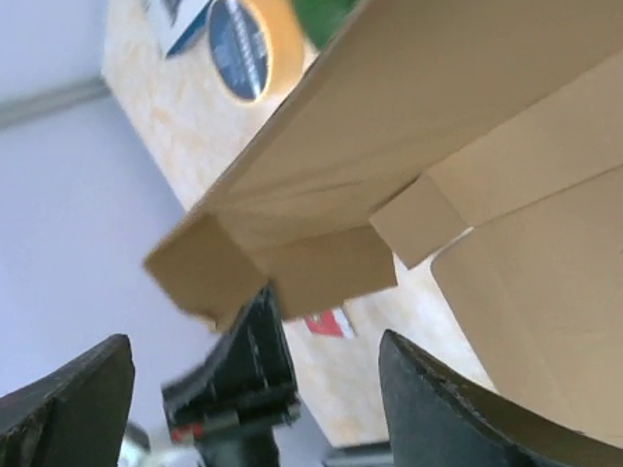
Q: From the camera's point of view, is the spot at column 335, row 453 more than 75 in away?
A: Nope.
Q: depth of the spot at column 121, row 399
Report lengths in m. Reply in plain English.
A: The spot at column 121, row 399 is at a depth of 0.126 m.
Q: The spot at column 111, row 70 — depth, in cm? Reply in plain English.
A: The camera is separated from the spot at column 111, row 70 by 85.8 cm.
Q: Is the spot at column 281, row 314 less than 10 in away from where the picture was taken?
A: Nope.
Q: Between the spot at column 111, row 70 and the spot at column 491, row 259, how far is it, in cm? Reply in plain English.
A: The direct distance between the spot at column 491, row 259 and the spot at column 111, row 70 works out to 68.3 cm.
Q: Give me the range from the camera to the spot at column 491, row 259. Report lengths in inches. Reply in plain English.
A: The depth of the spot at column 491, row 259 is 17.1 in.
